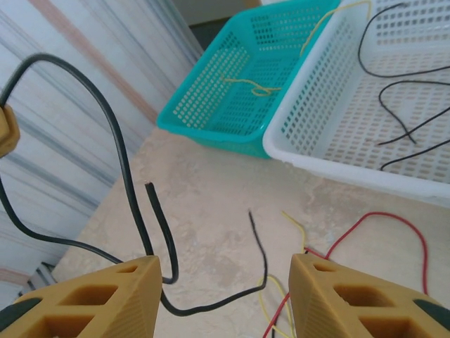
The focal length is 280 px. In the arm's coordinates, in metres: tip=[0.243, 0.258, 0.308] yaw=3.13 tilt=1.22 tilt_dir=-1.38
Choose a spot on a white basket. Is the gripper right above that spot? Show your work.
White basket: at (330, 121)
Going straight down, the gripper lands: below the image
Offset right in the image ≈ 0.052 m
Offset up in the image ≈ 0.319 m
Image right, in the arm's axes = (cos(yaw), sin(yaw)) = (cos(3.13), sin(3.13)) = (-1.000, 0.012)
Image up, in the arm's axes = (-sin(yaw), cos(yaw)) = (-0.012, -1.000)
Move = offset right * image right + offset up * image up = 0.052 * (-1.000, 0.012) + 0.319 * (-0.012, -1.000) = (-0.056, -0.318) m
Target = tip + move = (0.243, 0.258) + (-0.056, -0.318) = (0.187, -0.060) m
Distance to move = sqrt((-0.056)^2 + (-0.318)^2) = 0.323 m
Lined up (within 0.02 m)? 0.323 >= 0.02, so no
